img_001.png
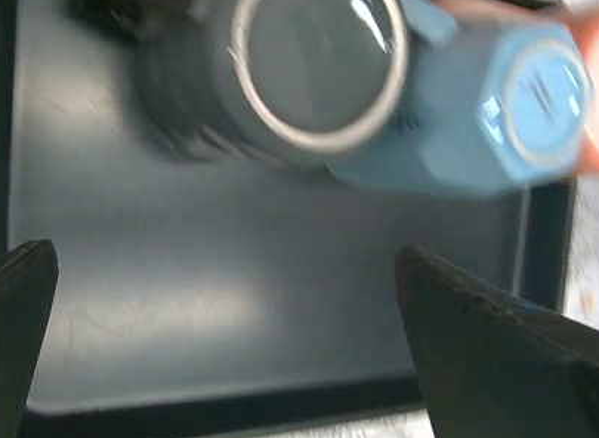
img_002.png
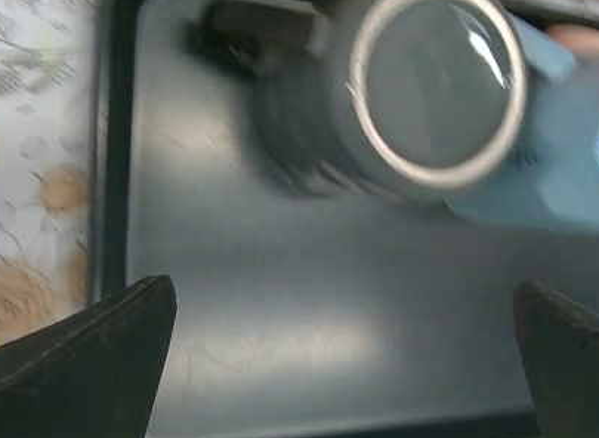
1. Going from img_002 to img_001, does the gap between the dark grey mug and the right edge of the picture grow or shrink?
grow
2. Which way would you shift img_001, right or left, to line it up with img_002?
right
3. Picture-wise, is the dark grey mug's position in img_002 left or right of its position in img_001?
right
